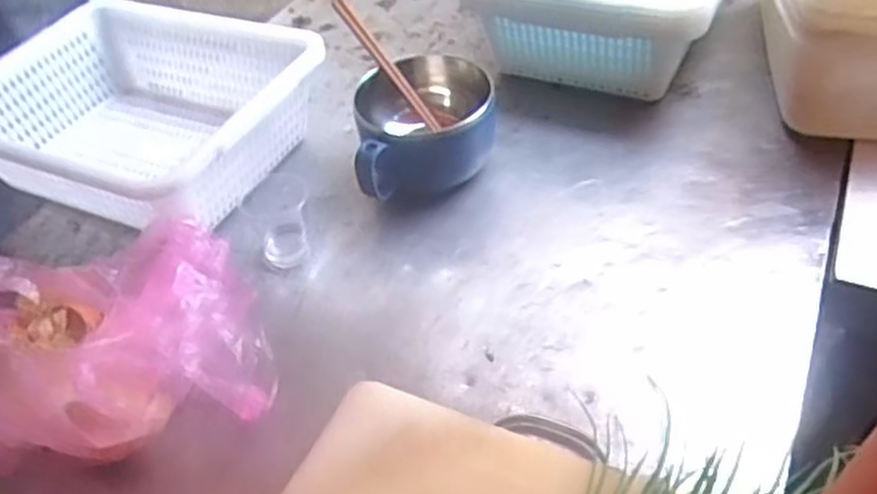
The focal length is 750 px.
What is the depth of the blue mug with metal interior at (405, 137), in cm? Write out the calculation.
Endpoints: (424, 54), (424, 194)
Actual size: about 14.9 cm
Apparent size = 194 - 54 = 140 px
Depth = focal length * actual size / apparent size = 750 * 14.9 / 140 = 79.8 cm
